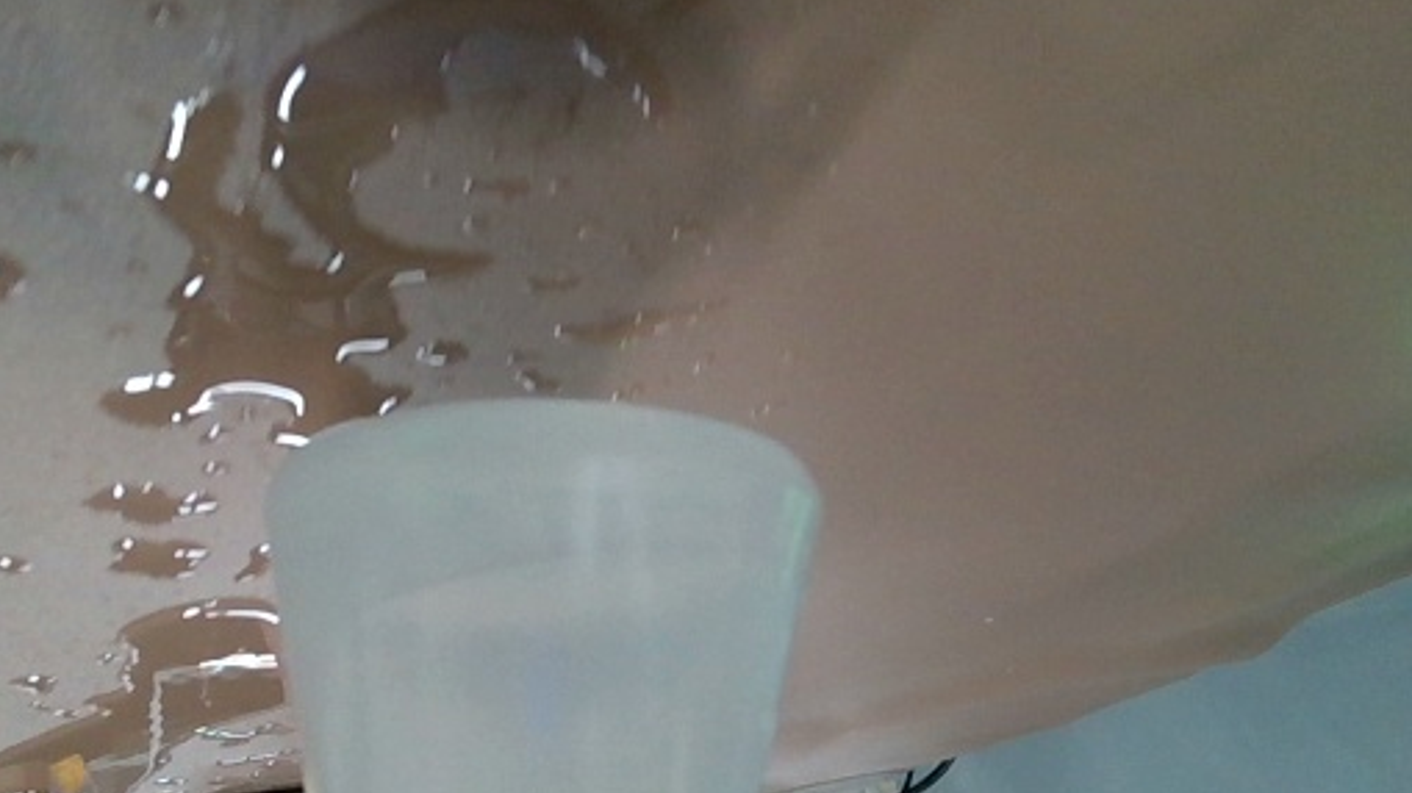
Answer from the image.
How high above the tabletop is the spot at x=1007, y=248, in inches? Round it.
0 inches

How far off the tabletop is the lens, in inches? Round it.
4 inches

